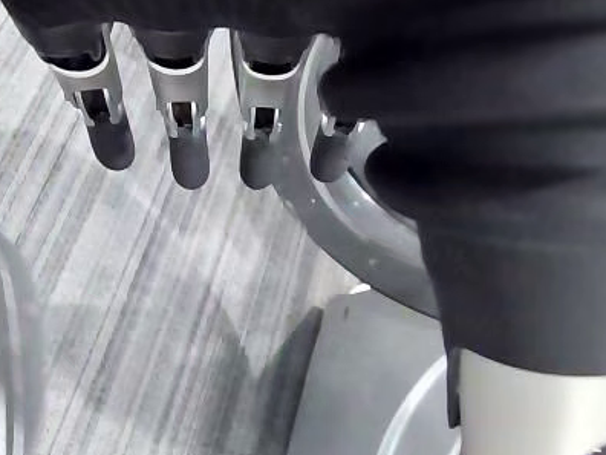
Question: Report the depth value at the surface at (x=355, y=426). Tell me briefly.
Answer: Depth: 61 centimeters.

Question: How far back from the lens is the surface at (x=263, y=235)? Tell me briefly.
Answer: I'd say 72 centimeters.

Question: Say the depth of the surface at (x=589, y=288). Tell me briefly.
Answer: It's 6 centimeters away.

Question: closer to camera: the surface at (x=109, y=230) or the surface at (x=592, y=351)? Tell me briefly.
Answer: The surface at (x=592, y=351) sits closer.

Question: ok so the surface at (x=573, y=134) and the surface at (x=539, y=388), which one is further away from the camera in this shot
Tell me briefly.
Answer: The surface at (x=539, y=388) is the more distant one.

